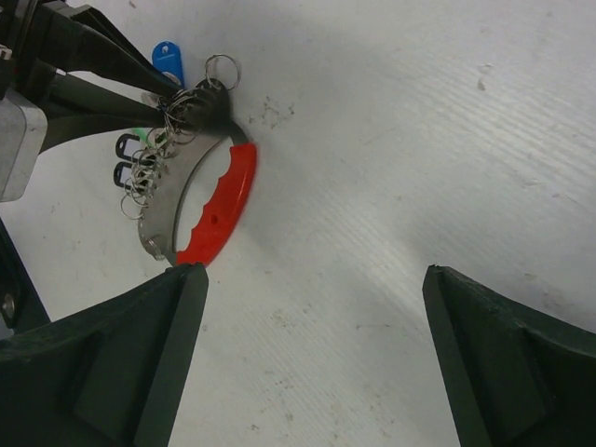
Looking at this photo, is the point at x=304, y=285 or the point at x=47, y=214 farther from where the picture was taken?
point at x=47, y=214
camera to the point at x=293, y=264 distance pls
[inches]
9.7
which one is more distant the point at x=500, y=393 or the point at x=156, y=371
point at x=156, y=371
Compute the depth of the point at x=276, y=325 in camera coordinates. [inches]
10.1
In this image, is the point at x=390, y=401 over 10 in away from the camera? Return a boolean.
false
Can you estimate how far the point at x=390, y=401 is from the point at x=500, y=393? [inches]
5.3
